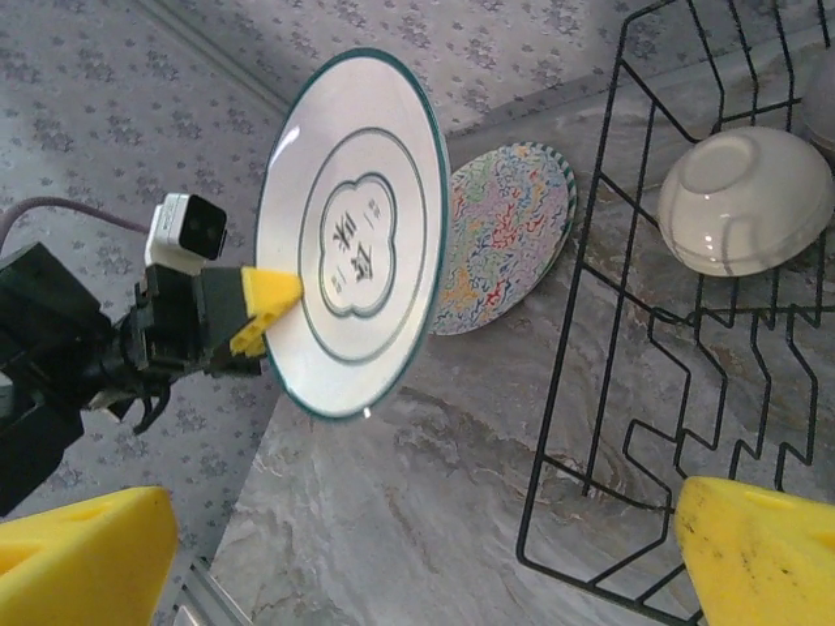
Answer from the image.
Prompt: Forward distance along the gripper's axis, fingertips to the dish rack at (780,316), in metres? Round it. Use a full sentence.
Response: The dish rack at (780,316) lies ahead of the gripper tips, along the gripper axis, by 0.26 m.

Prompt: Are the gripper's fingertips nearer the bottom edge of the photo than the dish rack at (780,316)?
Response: Yes.

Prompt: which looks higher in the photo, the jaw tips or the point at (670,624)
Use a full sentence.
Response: The jaw tips are higher in the photo.

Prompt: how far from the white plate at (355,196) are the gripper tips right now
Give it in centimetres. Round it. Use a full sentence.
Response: The gap between the jaw tips and the white plate at (355,196) is about 23 cm.

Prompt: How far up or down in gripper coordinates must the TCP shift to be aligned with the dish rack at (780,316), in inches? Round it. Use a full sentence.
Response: The gripper's vertical error to the dish rack at (780,316), expressed in its own frame, is 3 in down.

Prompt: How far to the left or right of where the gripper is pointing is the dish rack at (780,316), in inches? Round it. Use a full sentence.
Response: The TCP must translate sideways to align with the dish rack at (780,316), by 10 in right.

